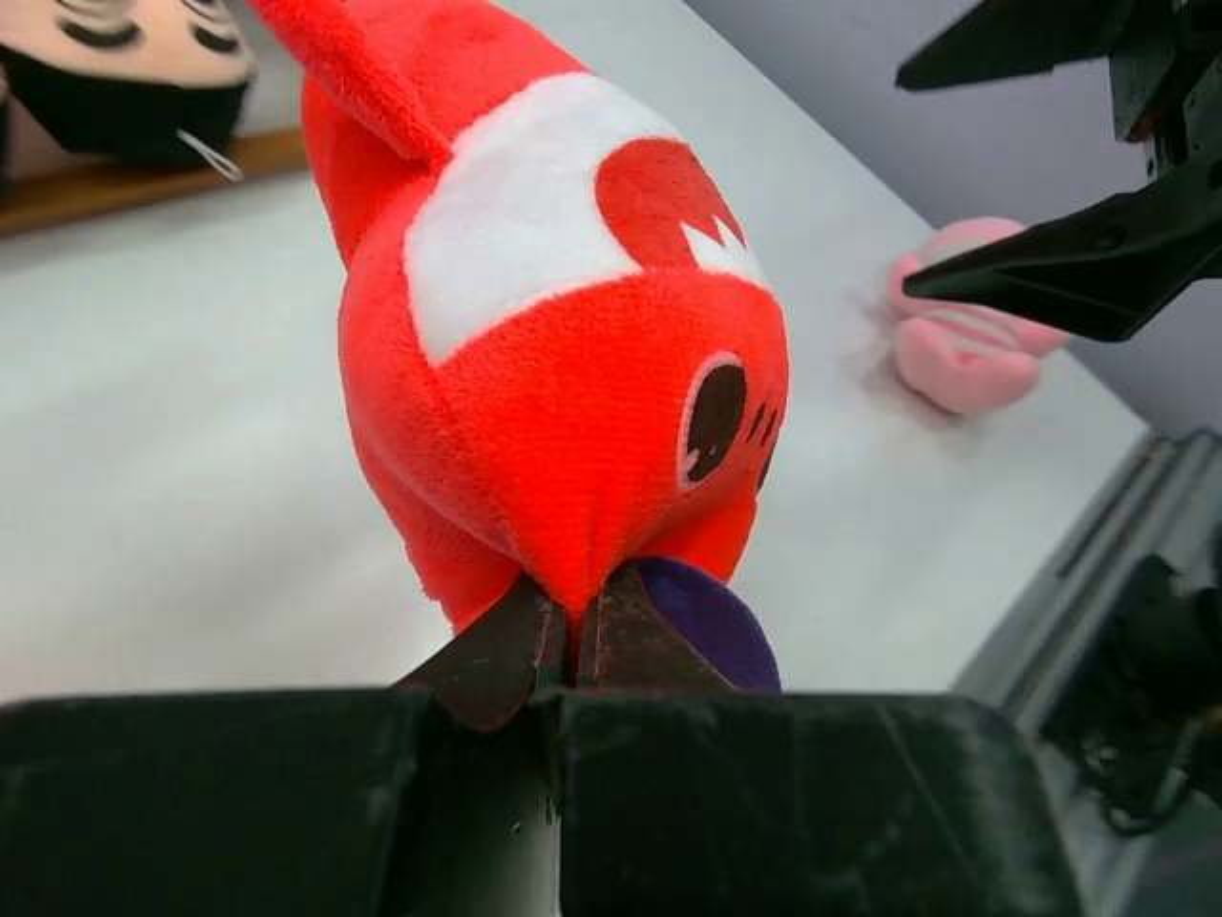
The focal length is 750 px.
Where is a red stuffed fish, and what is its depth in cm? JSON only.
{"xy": [566, 363], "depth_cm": 10.6}
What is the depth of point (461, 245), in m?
0.11
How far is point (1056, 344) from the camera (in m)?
0.53
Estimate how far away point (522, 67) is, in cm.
13.4
